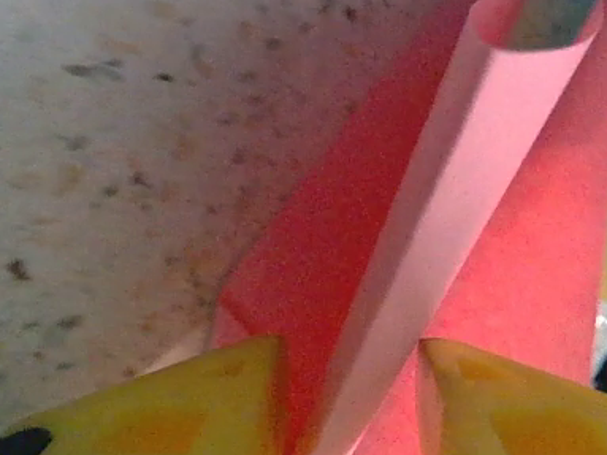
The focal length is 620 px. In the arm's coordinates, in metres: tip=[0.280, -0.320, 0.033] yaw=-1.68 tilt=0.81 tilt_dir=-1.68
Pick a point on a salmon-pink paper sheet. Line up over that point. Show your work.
Salmon-pink paper sheet: pixel (414, 200)
Where the gripper would land: (350, 371)
Gap right in the image ≈ 0.005 m
Gap up in the image ≈ 0.032 m
Image right, in the arm's axes = (cos(yaw), sin(yaw)) = (cos(-1.68), sin(-1.68)) = (-0.109, -0.994)
Image up, in the arm's axes = (-sin(yaw), cos(yaw)) = (0.994, -0.109)
Move = gap right × image right + gap up × image up = 0.005 × (-0.109, -0.994) + 0.032 × (0.994, -0.109) = (0.031, -0.008) m
Target = tip + move = (0.280, -0.320) + (0.031, -0.008) = (0.311, -0.328) m
Length of the move = √(0.031² + (-0.008)²) = 0.032 m
Already lined up (within 0.02 m)? 0.032 ≥ 0.02, so no
